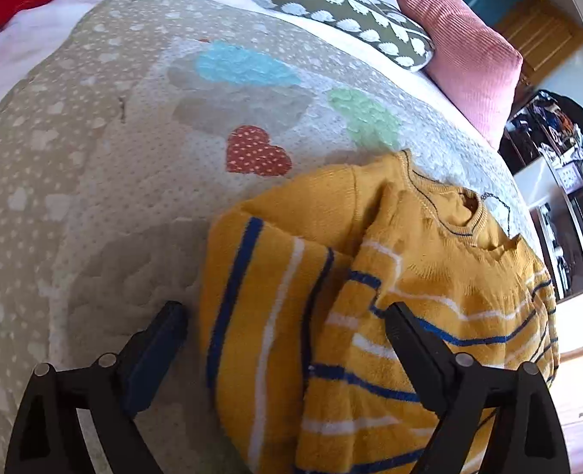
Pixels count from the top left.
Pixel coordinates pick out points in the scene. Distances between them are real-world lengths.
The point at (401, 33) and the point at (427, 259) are 17.8 in apart.
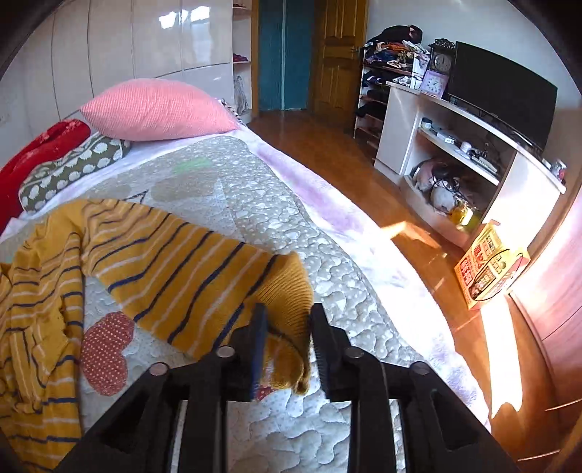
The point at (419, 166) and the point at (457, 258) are 25.7 in apart.
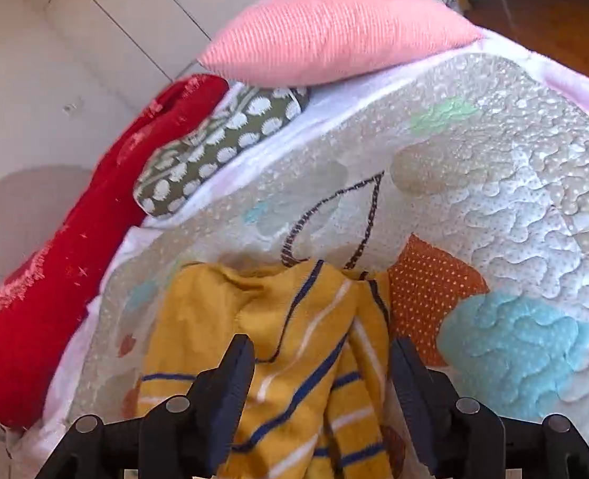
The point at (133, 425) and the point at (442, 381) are 3.4 in apart.
